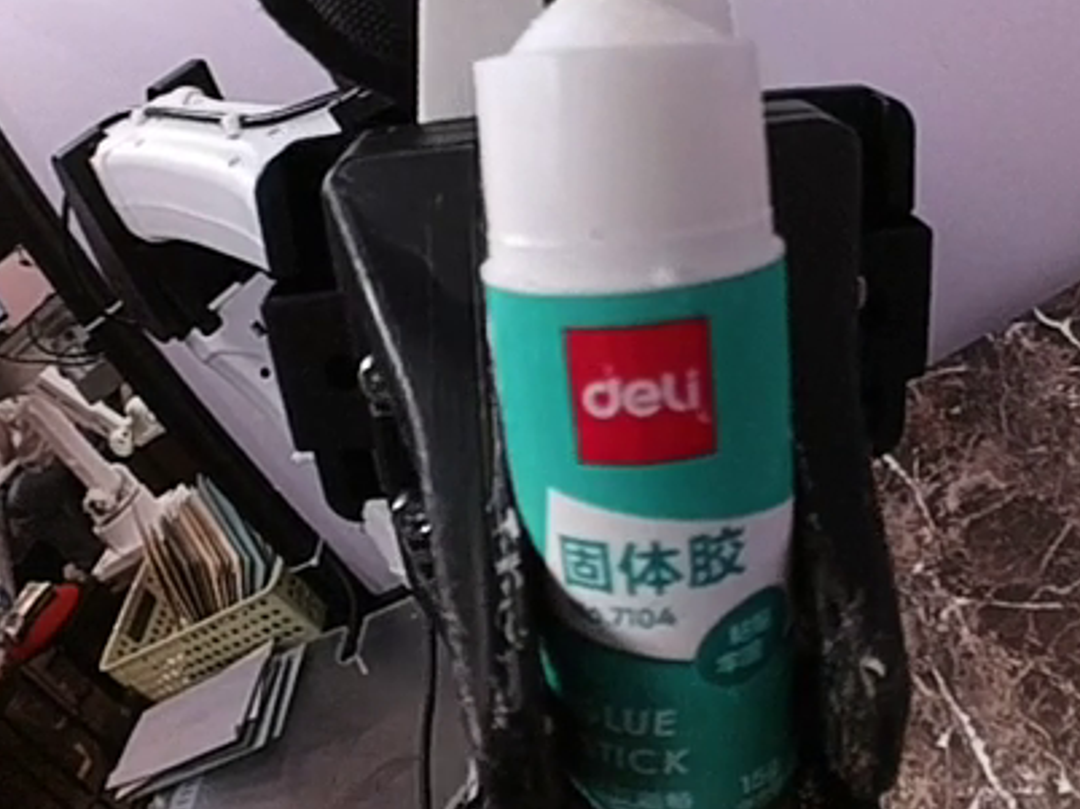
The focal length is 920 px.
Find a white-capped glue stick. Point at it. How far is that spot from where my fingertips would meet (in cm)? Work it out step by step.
Where the fingertips would meet: pixel (679, 746), depth: about 9.4 cm
White-capped glue stick: pixel (632, 275), depth: about 6.1 cm
Forward = object depth - fingertip depth = 6.1 - 9.4 = -3.3 cm
Right of the fingertips: about -0.3 cm
Down from the fingertips: about -5.2 cm
Total distance = sqrt(forward^2 + right^2 + down^2) = sqrt((-3.3)^2 + (-0.3)^2 + (-5.2)^2) = 6.2 cm
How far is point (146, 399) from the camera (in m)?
0.68
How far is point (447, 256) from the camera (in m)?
0.10
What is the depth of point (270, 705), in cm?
69.5
